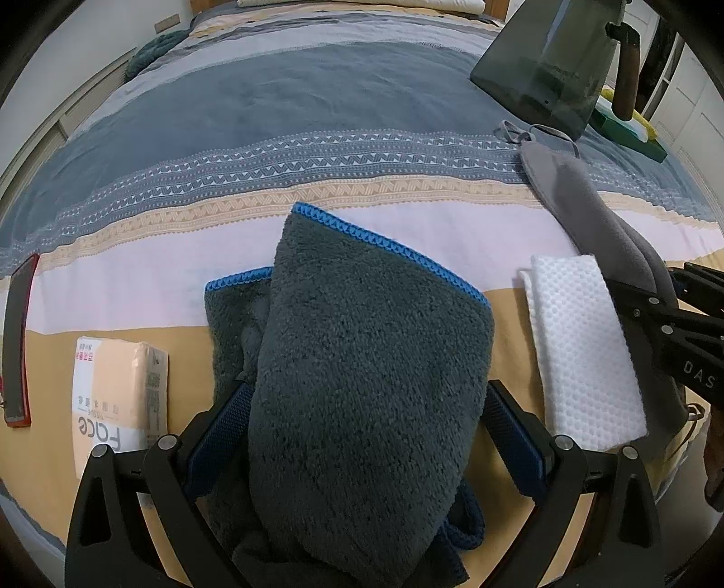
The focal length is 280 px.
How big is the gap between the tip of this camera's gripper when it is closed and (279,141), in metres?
0.148

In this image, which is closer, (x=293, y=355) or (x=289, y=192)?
(x=293, y=355)

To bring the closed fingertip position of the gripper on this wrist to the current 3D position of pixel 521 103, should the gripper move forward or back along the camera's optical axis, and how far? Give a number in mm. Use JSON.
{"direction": "forward", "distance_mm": 48}

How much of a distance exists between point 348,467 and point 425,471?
0.021 m

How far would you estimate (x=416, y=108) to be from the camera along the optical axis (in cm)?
17.1

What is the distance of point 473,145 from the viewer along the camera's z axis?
155 millimetres

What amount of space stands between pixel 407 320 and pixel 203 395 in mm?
82

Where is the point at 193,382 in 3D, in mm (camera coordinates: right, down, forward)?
(-68, 31, 95)

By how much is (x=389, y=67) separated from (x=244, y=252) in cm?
25.5

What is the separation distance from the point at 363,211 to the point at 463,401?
0.094 meters

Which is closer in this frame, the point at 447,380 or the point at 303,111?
the point at 447,380

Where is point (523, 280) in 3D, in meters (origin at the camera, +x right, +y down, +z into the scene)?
(0.074, -0.012, 0.114)

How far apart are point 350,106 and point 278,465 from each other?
217 mm

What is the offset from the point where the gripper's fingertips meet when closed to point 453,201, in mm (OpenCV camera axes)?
(47, -89, 2)

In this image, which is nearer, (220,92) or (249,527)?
(249,527)

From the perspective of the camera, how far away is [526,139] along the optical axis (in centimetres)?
16.2

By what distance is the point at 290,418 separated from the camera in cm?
7.2

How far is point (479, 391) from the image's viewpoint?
0.243 ft

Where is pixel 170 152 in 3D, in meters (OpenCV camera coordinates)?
(-0.144, -0.115, 0.149)

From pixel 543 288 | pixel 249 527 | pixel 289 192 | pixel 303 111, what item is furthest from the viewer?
pixel 303 111

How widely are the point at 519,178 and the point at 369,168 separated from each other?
9.6 centimetres

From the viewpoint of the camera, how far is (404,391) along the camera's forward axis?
0.236ft

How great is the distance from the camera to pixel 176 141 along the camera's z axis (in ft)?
0.508

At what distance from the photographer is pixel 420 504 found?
0.202 ft

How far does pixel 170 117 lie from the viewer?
0.176 meters

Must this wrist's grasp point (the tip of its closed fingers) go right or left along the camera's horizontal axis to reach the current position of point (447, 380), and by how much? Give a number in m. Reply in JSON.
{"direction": "right", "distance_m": 0.024}

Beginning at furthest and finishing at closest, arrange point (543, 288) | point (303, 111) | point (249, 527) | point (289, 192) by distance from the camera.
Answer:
1. point (303, 111)
2. point (289, 192)
3. point (543, 288)
4. point (249, 527)
